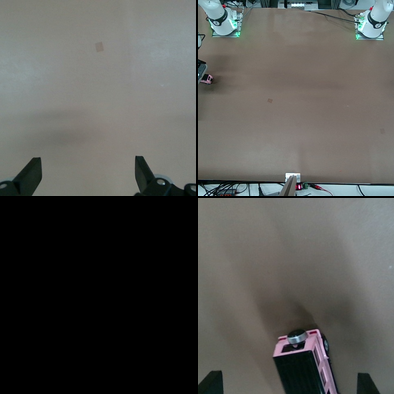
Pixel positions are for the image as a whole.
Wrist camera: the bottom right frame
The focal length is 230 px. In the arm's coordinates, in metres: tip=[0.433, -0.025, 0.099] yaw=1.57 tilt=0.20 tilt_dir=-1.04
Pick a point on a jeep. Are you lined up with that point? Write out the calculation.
Jeep: at (288, 383)
Spot straight below the gripper: (303, 349)
Gap right in the image ≈ -0.014 m
Gap up in the image ≈ -0.035 m
Image right, in the arm's axes = (cos(yaw), sin(yaw)) = (cos(1.57), sin(1.57)) = (0.001, 1.000)
Image up, in the arm's axes = (-sin(yaw), cos(yaw)) = (-1.000, 0.001)
Move = gap right * image right + gap up * image up = -0.014 * (0.001, 1.000) + (-0.035) * (-1.000, 0.001) = (0.035, -0.014) m
New position = tip + move = (0.433, -0.025) + (0.035, -0.014) = (0.468, -0.039) m
Length of the move = sqrt(0.035^2 + (-0.014)^2) = 0.038 m
Lined up (within 0.02 m)? 0.038 >= 0.02, so no
